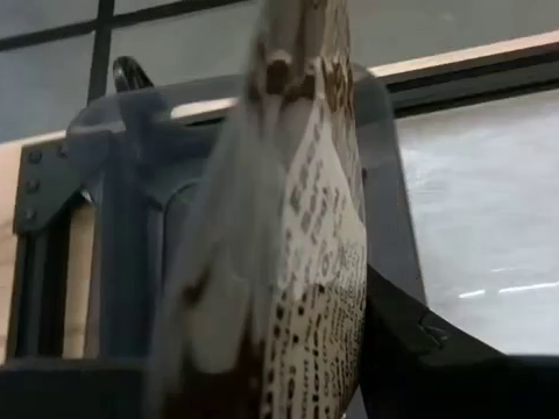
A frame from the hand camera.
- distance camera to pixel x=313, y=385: 0.062 m
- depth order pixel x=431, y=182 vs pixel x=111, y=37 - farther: pixel x=111, y=37
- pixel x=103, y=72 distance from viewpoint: 1.484 m
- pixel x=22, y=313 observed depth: 0.219 m
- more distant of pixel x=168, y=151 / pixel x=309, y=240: pixel x=168, y=151
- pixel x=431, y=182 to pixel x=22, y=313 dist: 0.250 m
